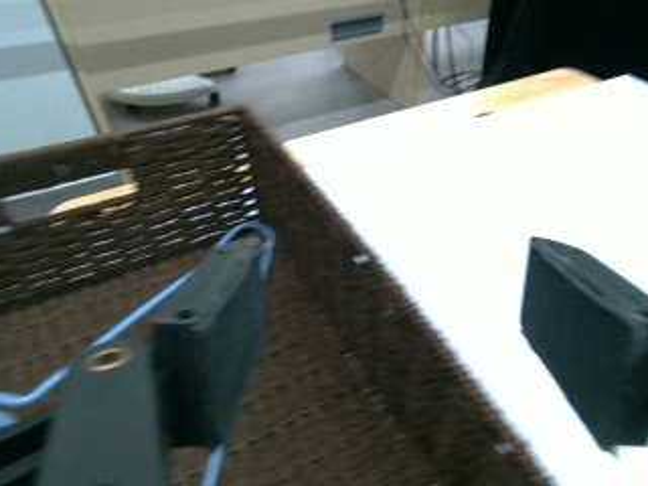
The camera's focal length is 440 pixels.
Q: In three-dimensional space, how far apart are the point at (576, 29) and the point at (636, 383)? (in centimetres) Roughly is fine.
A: 147
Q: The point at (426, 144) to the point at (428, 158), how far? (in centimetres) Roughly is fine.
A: 3
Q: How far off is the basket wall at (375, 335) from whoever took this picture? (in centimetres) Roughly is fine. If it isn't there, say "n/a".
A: 24
